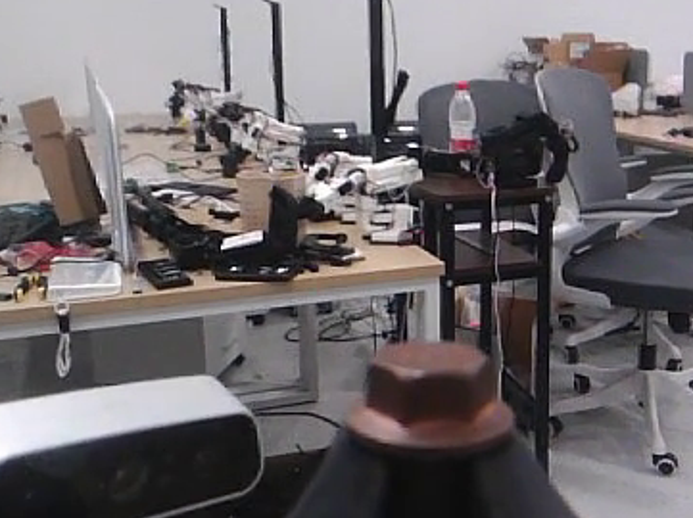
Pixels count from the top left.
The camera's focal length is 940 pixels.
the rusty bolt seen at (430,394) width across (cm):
1.6
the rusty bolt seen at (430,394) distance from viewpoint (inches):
4.2
